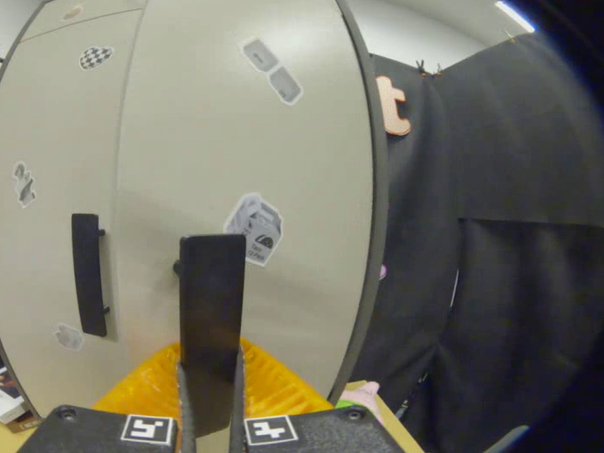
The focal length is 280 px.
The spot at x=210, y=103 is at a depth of 25.1 cm.
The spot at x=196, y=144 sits 25.0 cm from the camera.
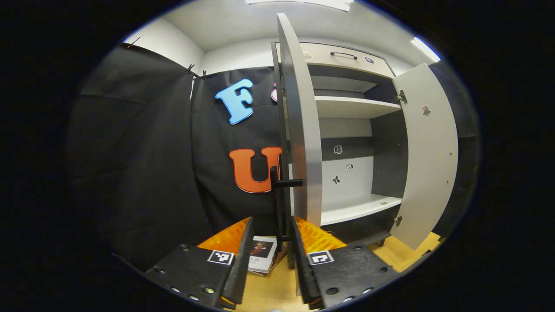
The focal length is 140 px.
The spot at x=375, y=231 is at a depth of 47.0 cm.
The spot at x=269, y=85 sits 77.8 cm from the camera.
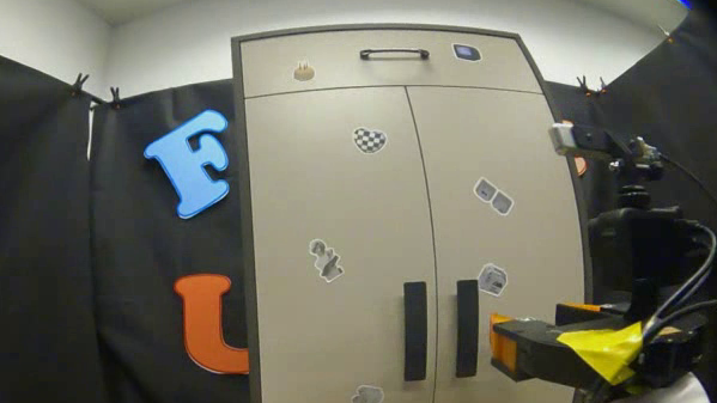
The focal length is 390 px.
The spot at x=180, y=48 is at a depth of 146.0 cm.
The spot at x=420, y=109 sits 57.8 cm from the camera.
